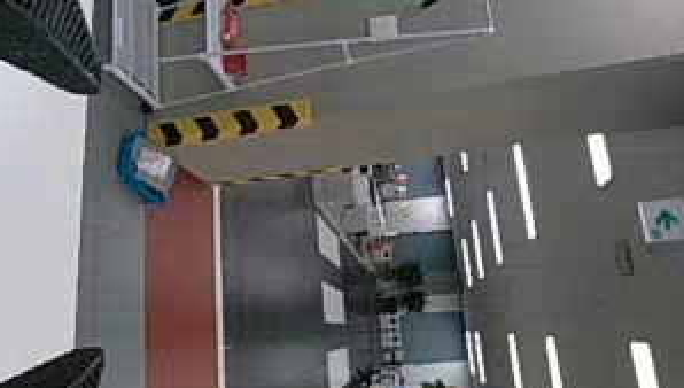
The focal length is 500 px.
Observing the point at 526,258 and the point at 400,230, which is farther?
the point at 400,230

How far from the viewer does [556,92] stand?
228.0 cm

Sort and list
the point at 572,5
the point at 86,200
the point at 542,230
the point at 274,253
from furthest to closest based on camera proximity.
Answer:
the point at 542,230
the point at 274,253
the point at 572,5
the point at 86,200

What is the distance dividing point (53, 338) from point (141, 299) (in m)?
1.789

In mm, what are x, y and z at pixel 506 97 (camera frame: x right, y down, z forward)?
(716, -422, 2281)

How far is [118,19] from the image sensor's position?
2.080 m

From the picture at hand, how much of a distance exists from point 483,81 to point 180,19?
4.863 feet

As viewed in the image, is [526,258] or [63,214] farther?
[526,258]

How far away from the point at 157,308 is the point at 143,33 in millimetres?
1286

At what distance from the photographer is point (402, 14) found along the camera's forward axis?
2287mm

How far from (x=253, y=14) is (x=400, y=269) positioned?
38.958 ft

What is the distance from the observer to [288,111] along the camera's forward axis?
89.61 inches

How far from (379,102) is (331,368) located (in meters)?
5.393

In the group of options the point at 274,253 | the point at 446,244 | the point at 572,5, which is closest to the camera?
the point at 572,5

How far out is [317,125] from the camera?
2.357 meters

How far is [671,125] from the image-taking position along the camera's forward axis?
2737mm

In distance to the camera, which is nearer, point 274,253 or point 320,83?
point 320,83

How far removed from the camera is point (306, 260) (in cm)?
589.5

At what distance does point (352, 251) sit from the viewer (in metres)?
10.599

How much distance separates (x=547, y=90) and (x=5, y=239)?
7.333 feet

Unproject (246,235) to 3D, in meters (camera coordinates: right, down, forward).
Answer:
(-0.733, 0.317, 3.753)

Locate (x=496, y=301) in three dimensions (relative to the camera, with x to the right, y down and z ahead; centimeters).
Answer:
(276.8, 195.7, 914.1)

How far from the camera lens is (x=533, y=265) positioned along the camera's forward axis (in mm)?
6457
